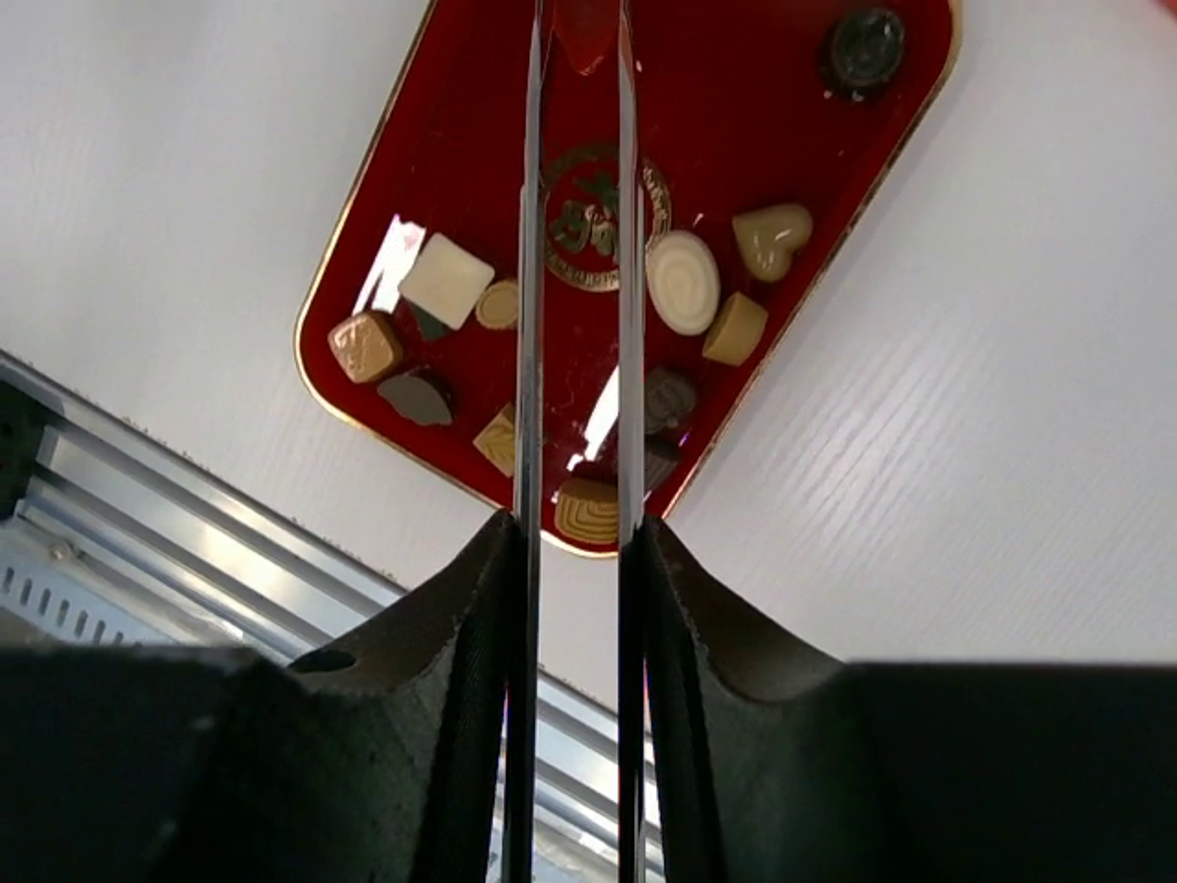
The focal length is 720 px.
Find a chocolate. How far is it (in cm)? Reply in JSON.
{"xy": [418, 396], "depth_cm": 29.3}
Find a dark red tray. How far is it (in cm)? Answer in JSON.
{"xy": [745, 129], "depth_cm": 26.0}
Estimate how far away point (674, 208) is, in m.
0.27
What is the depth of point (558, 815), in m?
0.35
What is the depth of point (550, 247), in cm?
28.1
